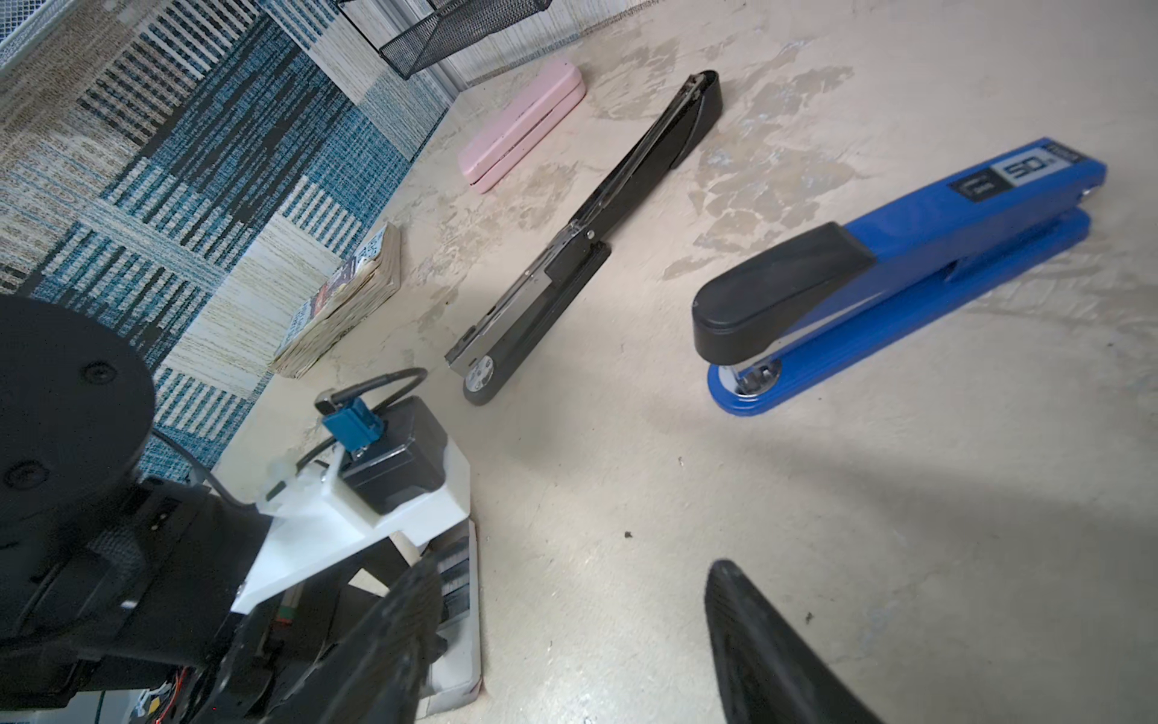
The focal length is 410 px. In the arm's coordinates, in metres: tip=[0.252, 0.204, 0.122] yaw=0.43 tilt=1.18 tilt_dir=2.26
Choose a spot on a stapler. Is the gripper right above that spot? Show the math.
Stapler: pixel (826, 297)
Going straight down, the gripper lands at: (707, 627)
Offset right in the picture ≈ 0.081 m
Offset up in the picture ≈ 0.090 m
Picture right, in the arm's axes = (cos(yaw), sin(yaw)) = (cos(0.43), sin(0.43)) = (0.909, 0.417)
Picture up, in the arm's axes = (-sin(yaw), cos(yaw)) = (-0.417, 0.909)
Move = offset right × picture right + offset up × picture up = 0.081 × (0.909, 0.417) + 0.090 × (-0.417, 0.909) = (0.036, 0.116) m
New position = tip + move = (0.252, 0.204) + (0.036, 0.116) = (0.288, 0.320) m
Distance to move = √(0.036² + 0.116²) = 0.121 m
Lined up (within 0.02 m)? 0.121 ≥ 0.02, so no
